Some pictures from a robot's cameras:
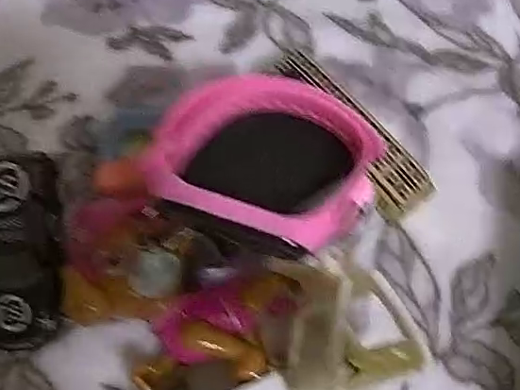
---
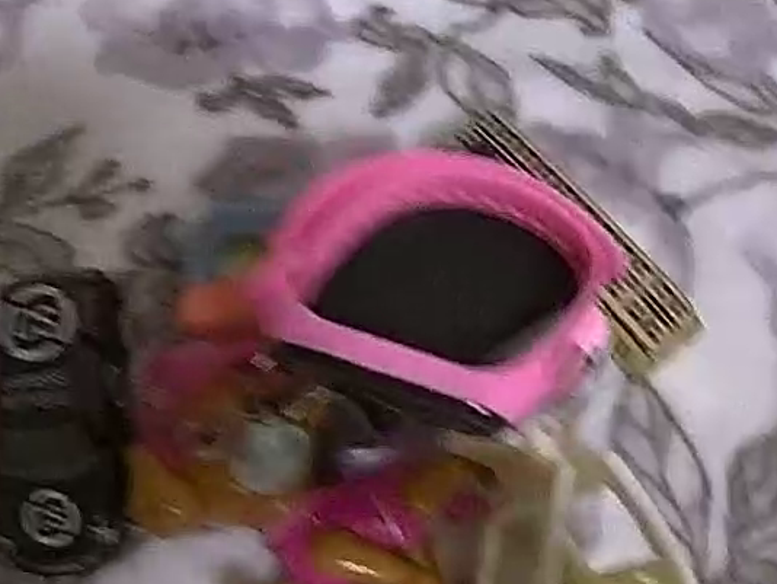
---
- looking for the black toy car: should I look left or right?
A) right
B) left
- B
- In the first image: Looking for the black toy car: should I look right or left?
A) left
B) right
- A
